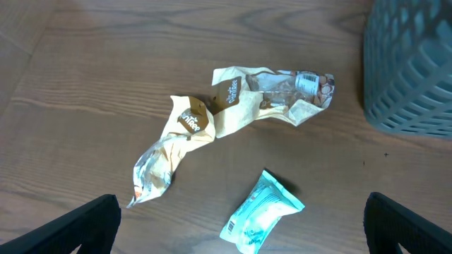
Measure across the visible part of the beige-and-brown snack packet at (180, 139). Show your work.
Actual size ≈ 18.4 cm
Opposite edges: (149, 199), (201, 101)
Size in the image = √((201 - 149)² + (199 - 101)²) = 111 px
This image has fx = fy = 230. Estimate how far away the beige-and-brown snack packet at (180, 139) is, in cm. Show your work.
Distance = focal length · actual size / size in the image = 230 · 18.4 / 111 = 38.1 cm
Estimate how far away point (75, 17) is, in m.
0.593
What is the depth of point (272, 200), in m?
0.339
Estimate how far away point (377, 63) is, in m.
0.339
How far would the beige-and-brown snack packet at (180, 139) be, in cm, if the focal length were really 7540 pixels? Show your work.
Distance = focal length · actual size / size in the image = 7540 · 18.4 / 111 = 1249.9 cm
